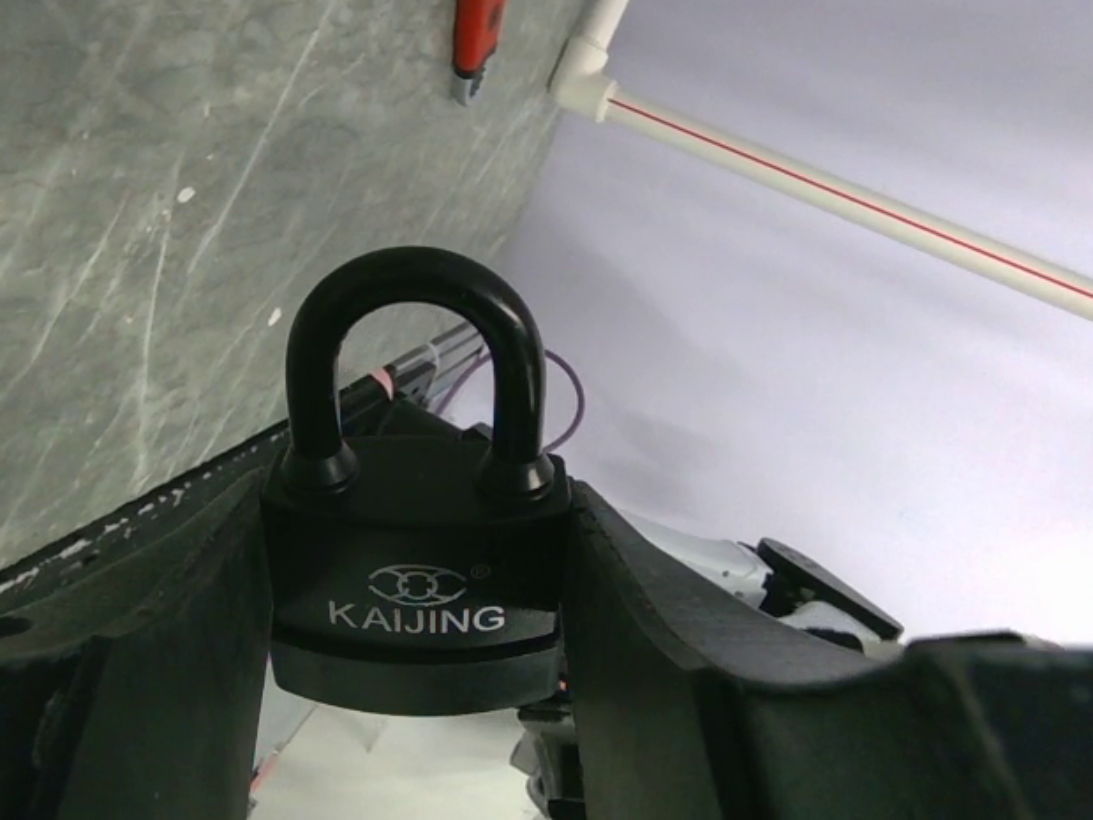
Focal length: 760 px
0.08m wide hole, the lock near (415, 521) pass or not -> yes
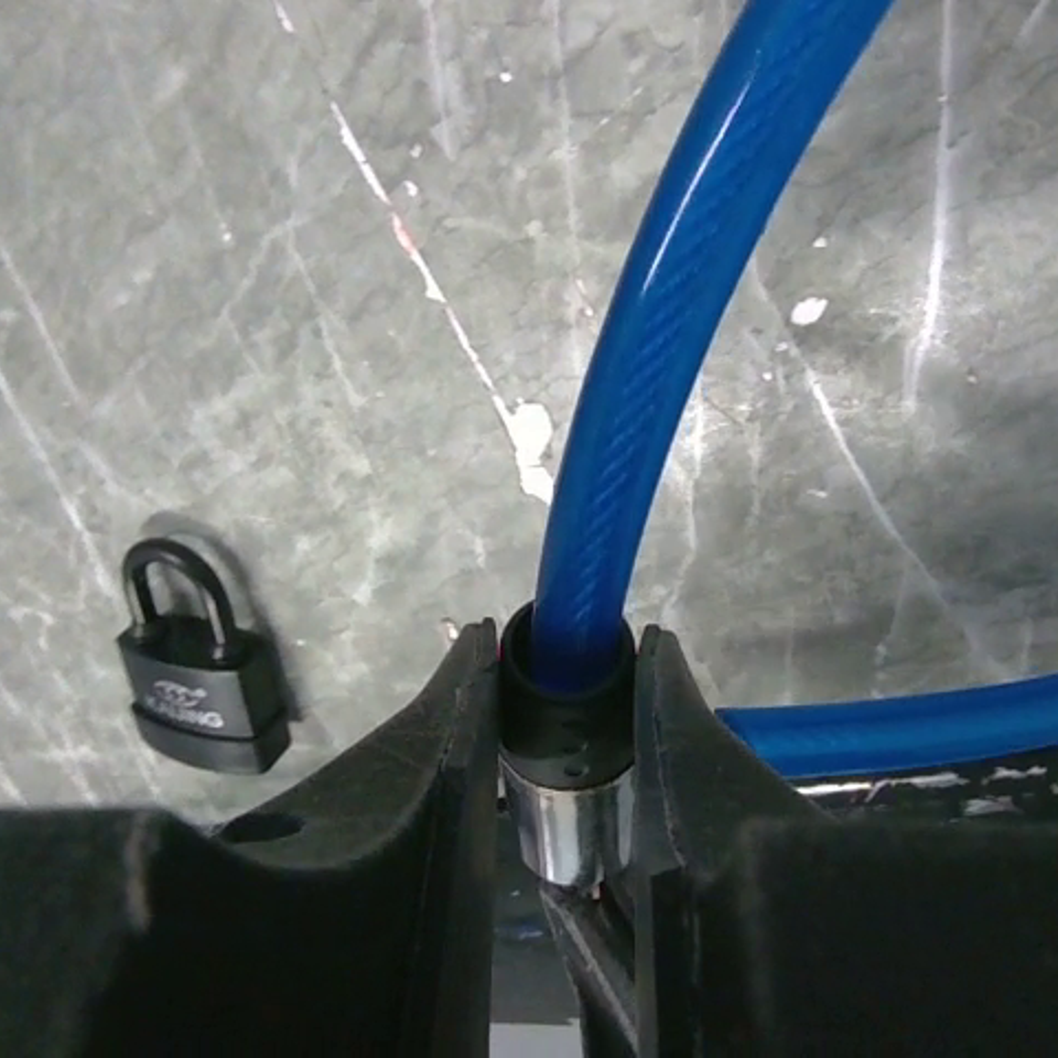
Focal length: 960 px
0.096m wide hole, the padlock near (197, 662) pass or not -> yes
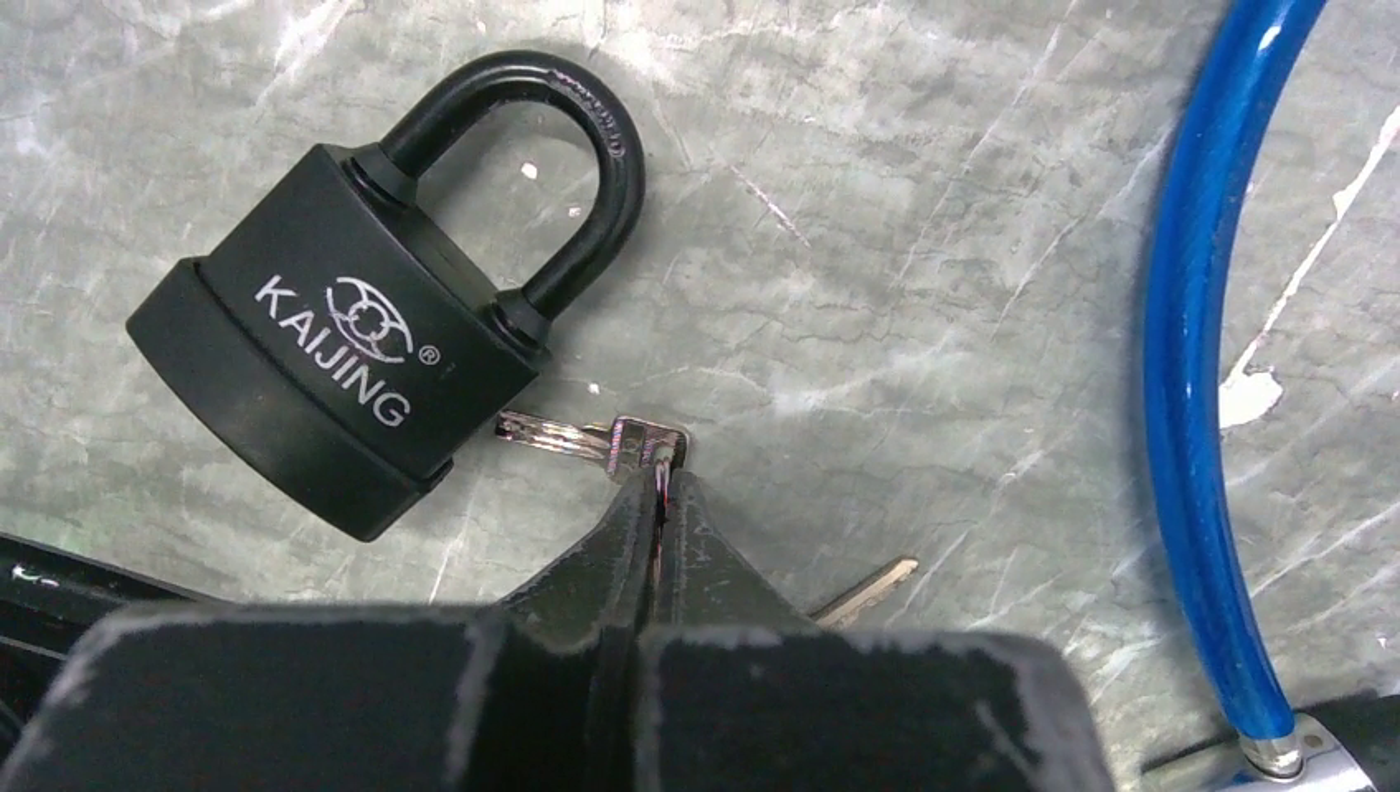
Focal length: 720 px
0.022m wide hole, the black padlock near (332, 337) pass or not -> no
